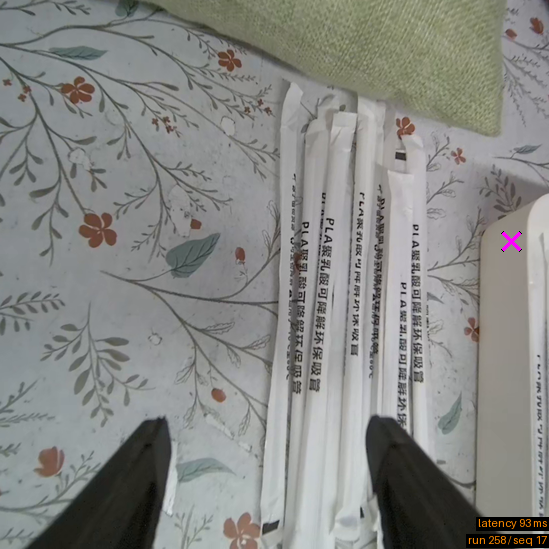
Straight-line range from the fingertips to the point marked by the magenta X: 7.3 in.
